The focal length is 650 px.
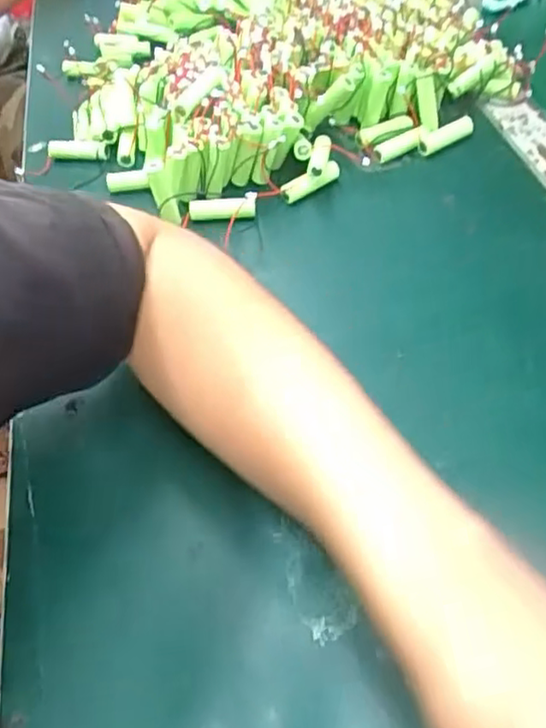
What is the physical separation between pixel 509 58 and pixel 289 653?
1.716ft

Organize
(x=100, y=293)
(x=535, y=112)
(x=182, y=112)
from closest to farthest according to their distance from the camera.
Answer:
(x=100, y=293) → (x=182, y=112) → (x=535, y=112)

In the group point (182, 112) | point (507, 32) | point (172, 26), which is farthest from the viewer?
point (507, 32)

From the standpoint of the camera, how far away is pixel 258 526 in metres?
0.333

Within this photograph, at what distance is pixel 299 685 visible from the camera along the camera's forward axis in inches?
11.30

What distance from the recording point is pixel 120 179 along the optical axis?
1.672ft

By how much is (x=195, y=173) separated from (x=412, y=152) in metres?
0.180

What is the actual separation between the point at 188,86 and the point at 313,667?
43.0 centimetres

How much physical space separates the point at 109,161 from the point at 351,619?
421mm

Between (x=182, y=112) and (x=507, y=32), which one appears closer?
(x=182, y=112)

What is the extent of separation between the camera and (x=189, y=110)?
49.2 centimetres

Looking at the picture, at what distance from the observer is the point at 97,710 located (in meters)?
0.291

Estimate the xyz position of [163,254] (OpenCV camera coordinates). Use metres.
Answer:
(-0.054, -0.054, 0.324)

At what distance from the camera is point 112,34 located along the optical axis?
68.8 centimetres

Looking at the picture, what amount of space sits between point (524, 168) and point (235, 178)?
0.757ft

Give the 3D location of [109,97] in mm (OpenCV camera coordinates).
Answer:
(-146, -238, 587)

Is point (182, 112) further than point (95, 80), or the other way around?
point (95, 80)

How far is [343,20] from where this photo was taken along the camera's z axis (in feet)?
1.885

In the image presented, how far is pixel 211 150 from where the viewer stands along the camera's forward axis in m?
0.482

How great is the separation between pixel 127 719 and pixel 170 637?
0.038 meters

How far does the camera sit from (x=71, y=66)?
0.655 metres

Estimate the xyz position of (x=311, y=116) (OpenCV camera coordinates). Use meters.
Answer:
(0.032, -0.205, 0.541)
